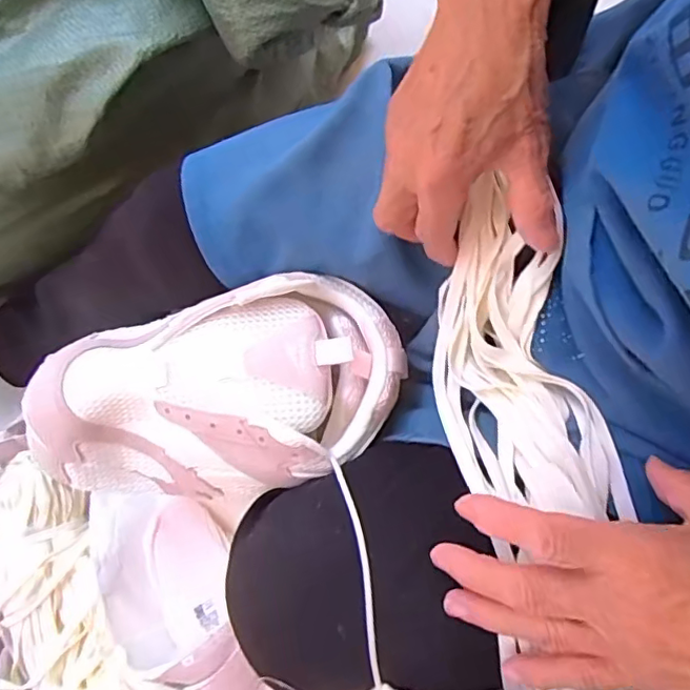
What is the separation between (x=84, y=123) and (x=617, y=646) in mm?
468

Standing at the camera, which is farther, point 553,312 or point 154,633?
point 154,633

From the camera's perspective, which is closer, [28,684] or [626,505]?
[626,505]

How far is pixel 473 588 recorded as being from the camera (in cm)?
27.3

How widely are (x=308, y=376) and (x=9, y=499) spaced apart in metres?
0.389

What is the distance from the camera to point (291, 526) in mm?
322

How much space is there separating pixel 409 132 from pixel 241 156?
0.131m

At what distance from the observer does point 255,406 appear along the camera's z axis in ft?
1.124

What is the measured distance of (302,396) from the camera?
13.54 inches

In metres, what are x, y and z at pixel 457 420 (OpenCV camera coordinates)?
(0.066, 0.044, 0.347)

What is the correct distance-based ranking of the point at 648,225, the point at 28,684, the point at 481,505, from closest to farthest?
the point at 648,225 < the point at 481,505 < the point at 28,684

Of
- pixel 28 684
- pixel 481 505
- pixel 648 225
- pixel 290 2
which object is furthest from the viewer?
pixel 28 684

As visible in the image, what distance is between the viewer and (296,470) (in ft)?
1.148

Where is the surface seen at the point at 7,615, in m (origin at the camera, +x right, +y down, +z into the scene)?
(-0.306, 0.246, 0.535)

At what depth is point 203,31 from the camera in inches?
17.88

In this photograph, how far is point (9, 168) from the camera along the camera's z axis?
45.6cm

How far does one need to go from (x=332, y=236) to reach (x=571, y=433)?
0.179 meters

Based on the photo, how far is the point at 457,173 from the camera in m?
0.281

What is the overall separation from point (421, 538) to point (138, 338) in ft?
0.772

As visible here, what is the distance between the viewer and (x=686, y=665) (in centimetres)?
22.3

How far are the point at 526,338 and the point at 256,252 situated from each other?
0.564ft

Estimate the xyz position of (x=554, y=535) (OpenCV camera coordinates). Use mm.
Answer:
(87, 80, 246)

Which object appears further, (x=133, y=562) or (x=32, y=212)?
(x=32, y=212)
